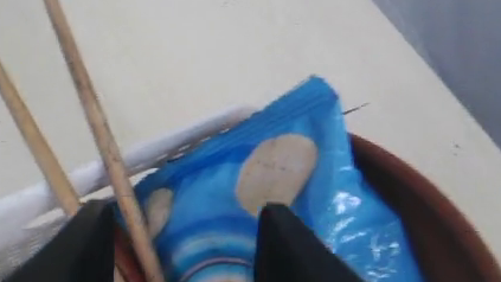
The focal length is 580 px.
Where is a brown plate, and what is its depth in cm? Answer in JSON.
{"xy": [438, 229], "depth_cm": 16.6}
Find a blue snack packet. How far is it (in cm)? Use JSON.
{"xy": [290, 180], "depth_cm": 17.2}
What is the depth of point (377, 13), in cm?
37.9
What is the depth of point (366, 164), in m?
0.173
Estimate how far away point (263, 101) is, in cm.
32.9
